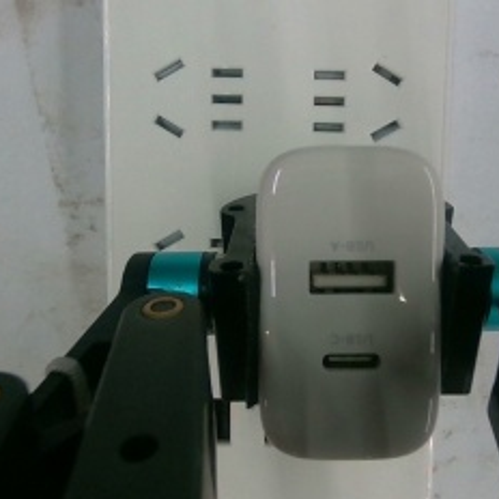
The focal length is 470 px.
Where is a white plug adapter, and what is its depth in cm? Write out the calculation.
Location: (349, 201)
Edge pixels: (349, 147), (349, 457)
Apparent size = 457 − 147 = 310 px
Actual size ≈ 5.4 cm
Distance = focal length × actual size / apparent size = 470 × 5.4 / 310 = 8.2 cm
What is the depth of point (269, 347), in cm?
8.0
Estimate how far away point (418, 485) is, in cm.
12.5
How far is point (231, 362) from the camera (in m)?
0.080
